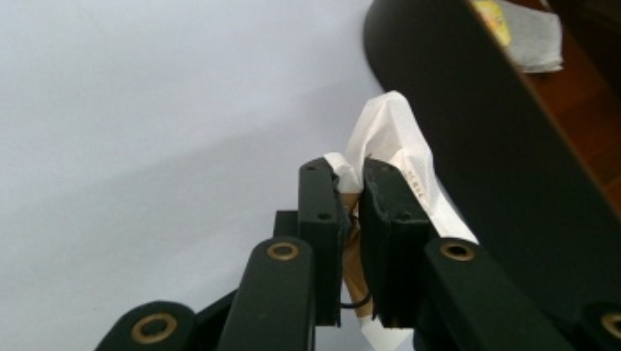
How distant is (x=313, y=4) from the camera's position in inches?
7.25

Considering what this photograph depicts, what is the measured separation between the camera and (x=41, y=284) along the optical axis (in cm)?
12.4

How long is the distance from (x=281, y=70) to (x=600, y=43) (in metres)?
0.171

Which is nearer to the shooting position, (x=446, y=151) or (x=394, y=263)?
(x=394, y=263)

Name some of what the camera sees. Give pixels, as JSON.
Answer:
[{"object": "white sachet", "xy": [393, 148]}]

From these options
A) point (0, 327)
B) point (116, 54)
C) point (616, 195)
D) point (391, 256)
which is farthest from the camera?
point (616, 195)

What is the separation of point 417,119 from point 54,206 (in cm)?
14.2

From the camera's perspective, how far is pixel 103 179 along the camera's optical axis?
13.9cm

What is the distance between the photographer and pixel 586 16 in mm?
201

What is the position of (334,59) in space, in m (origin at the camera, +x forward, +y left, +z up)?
(0.177, -0.011, 0.054)

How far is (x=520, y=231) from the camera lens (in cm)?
13.8

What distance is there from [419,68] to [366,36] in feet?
0.129

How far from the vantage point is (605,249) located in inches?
4.34

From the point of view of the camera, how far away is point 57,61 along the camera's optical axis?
0.487ft

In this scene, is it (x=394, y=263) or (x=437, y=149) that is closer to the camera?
(x=394, y=263)

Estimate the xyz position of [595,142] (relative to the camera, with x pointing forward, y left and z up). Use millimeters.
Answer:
(190, -143, 17)

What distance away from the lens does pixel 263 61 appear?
168 millimetres

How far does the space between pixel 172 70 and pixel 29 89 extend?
2.06 inches
